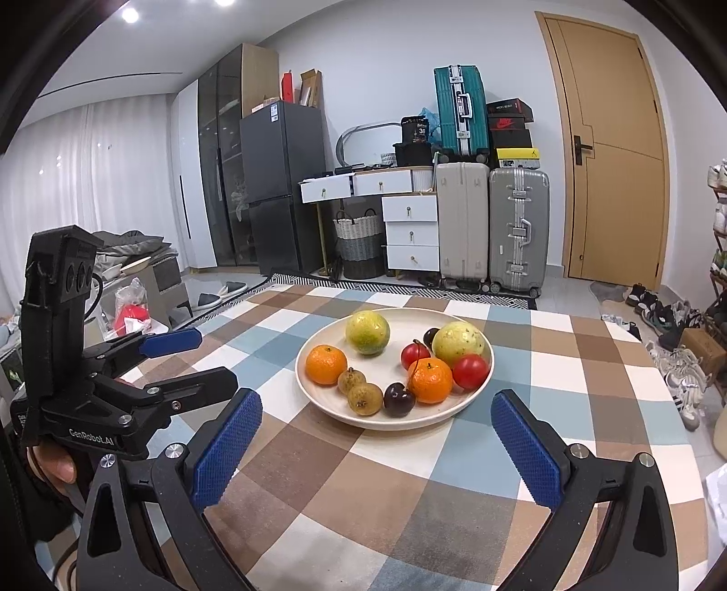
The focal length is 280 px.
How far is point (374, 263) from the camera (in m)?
1.909
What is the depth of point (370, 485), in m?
0.168
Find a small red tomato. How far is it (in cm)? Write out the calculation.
Pixel: (470, 372)
Opposite edges: (459, 386), (481, 357)
Apparent size = sqrt((481 - 459)^2 + (386 - 357)^2) = 36 px
True size ≈ 3.1 cm
Depth = focal length * true size / apparent size = 280 * 3.1 / 36 = 24.1 cm
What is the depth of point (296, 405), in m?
0.250
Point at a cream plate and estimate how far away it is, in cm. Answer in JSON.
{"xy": [382, 370], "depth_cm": 28.7}
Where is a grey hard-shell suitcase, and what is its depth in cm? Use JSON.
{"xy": [518, 192], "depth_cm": 123.4}
